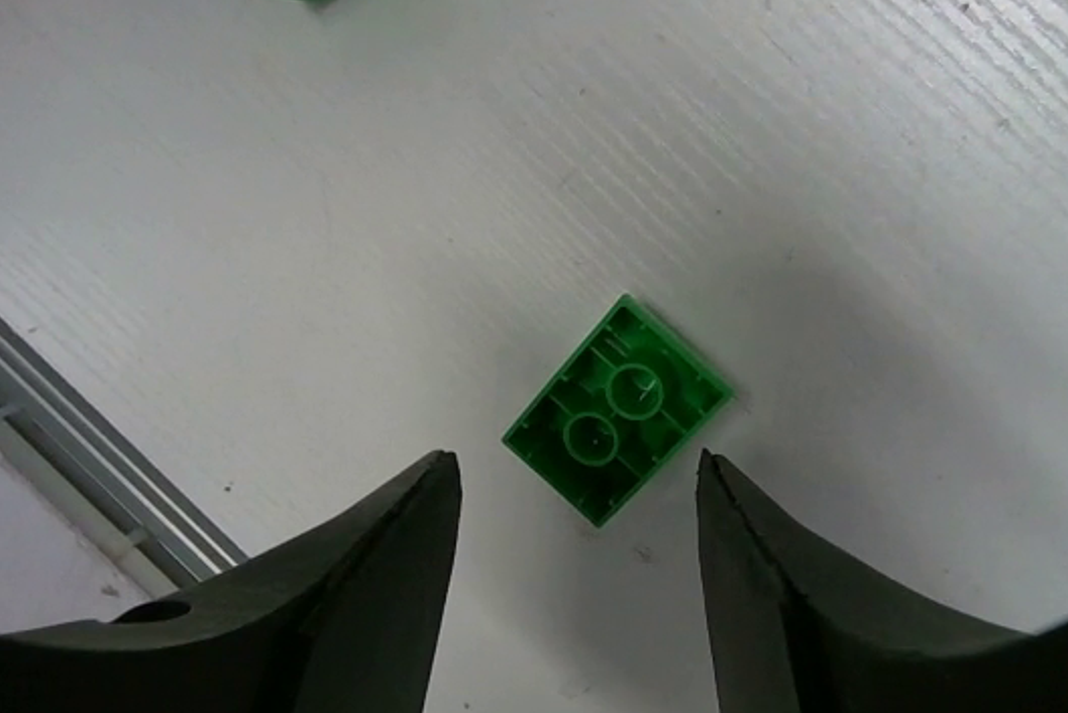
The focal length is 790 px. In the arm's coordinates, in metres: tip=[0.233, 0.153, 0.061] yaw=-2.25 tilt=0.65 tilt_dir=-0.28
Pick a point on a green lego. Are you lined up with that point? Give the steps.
Green lego: pixel (618, 409)
Spot straight below the gripper: (620, 420)
Offset right in the picture: about 0.000 m
Offset up in the picture: about 0.002 m
Picture right, in the arm's axes = (cos(yaw), sin(yaw)) = (cos(-2.25), sin(-2.25)) = (-0.628, -0.778)
Picture up, in the arm's axes = (-sin(yaw), cos(yaw)) = (0.778, -0.628)
Move = offset right * picture right + offset up * picture up = 0.000 * (-0.628, -0.778) + 0.002 * (0.778, -0.628) = (0.002, -0.001) m
Target = tip + move = (0.233, 0.153) + (0.002, -0.001) = (0.235, 0.152) m
Length of the move = sqrt(0.002^2 + (-0.001)^2) = 0.002 m
Lined up (within 0.02 m)? 0.002 < 0.02, so yes
